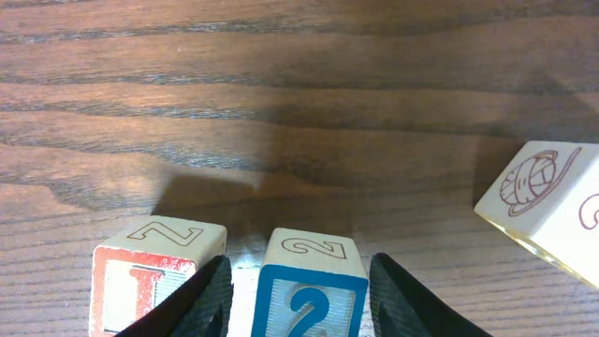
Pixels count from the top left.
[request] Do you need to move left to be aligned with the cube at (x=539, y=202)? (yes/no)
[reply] No.
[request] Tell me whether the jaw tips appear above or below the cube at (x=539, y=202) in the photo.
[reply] Below.
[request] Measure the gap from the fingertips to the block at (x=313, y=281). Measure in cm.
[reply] About 1.5 centimetres.
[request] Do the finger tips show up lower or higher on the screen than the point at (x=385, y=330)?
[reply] Higher.
